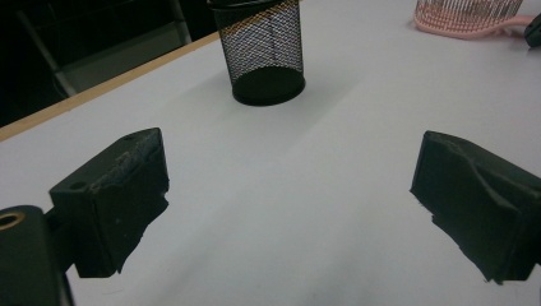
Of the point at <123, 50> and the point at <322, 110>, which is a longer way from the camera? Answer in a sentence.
That would be the point at <123, 50>.
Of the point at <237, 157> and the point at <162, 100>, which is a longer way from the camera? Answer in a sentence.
That would be the point at <162, 100>.
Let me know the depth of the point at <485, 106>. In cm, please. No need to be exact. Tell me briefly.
24 cm, roughly.
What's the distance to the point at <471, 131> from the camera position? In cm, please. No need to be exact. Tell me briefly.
Roughly 22 cm from the viewpoint.
